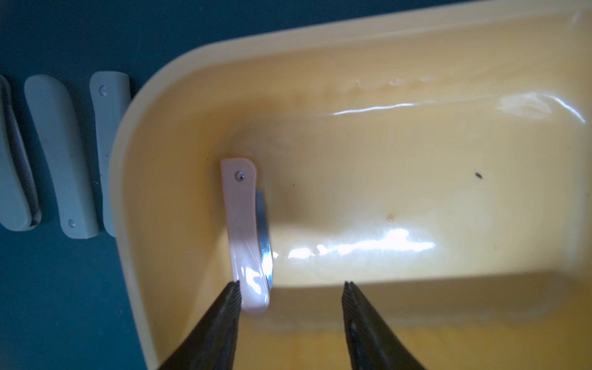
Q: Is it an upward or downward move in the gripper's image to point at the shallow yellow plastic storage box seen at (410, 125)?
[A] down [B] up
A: [B] up
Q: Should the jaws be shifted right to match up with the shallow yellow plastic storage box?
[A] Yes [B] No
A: [A] Yes
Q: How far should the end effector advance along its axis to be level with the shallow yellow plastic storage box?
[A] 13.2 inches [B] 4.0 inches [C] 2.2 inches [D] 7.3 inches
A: [C] 2.2 inches
